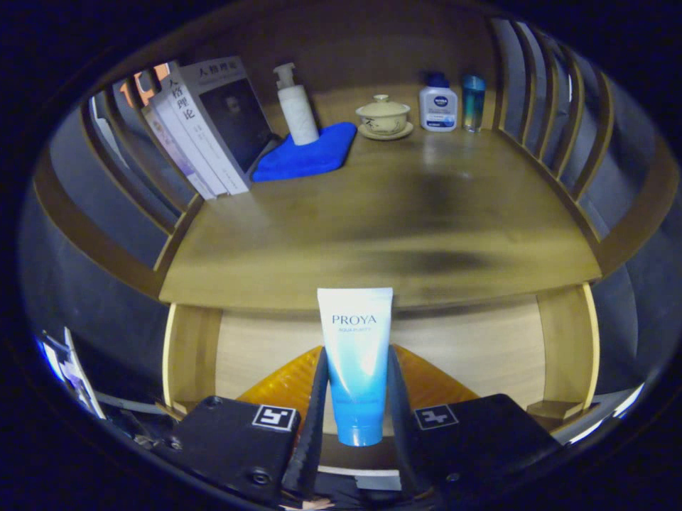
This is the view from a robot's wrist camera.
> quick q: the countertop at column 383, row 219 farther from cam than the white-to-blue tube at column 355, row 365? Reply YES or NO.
YES
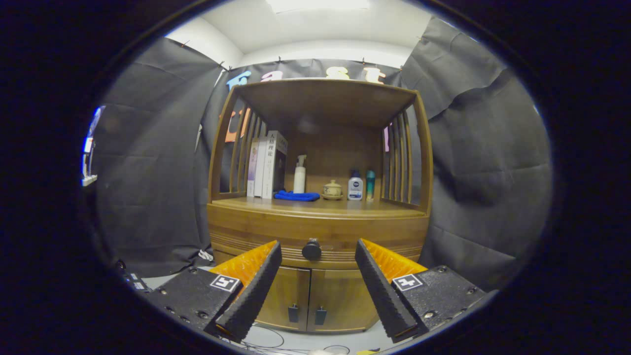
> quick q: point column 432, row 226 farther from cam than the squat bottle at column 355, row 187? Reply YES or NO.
YES
